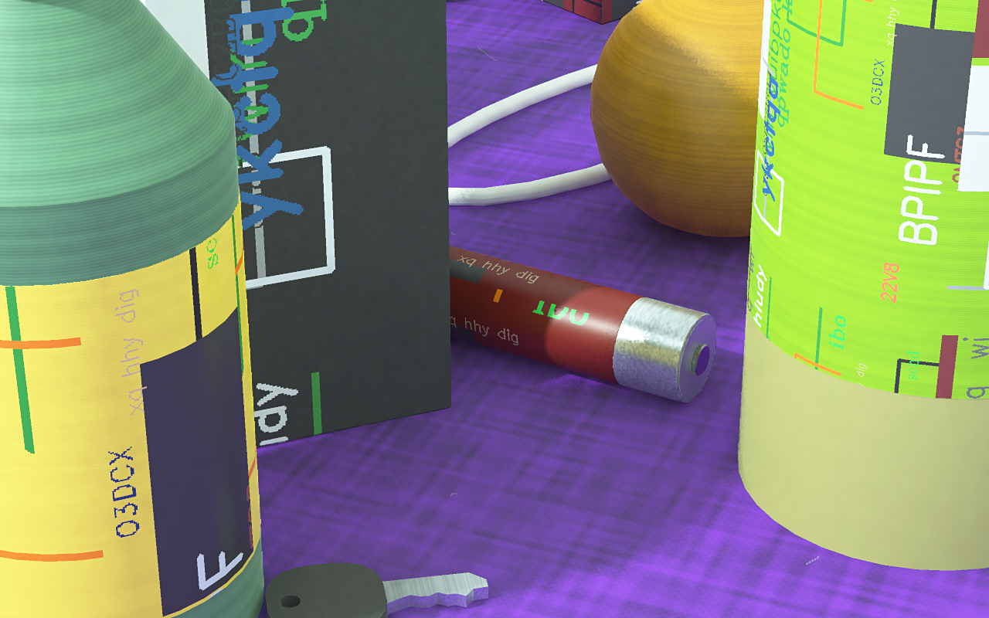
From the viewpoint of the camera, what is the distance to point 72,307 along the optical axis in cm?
36.0

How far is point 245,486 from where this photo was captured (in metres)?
0.40

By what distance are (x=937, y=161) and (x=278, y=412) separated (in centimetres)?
15.9

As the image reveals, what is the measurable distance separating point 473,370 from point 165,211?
15.7cm

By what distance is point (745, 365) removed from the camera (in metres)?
0.46

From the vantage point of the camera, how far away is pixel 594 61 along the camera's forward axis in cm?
68.1

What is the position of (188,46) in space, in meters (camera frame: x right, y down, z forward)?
(-0.061, -0.052, 0.428)

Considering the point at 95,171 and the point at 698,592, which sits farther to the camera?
the point at 698,592

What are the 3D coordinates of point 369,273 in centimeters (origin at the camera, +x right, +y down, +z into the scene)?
(-2.7, -0.8, 46.7)

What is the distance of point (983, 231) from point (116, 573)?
17.0cm

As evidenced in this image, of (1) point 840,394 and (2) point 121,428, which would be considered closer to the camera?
(2) point 121,428

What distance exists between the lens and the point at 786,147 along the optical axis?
41.5 cm

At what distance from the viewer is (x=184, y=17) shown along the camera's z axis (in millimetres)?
425

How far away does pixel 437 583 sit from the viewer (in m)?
0.42

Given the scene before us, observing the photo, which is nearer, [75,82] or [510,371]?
[75,82]

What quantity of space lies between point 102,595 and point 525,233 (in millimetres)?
213

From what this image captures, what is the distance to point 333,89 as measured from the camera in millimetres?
444
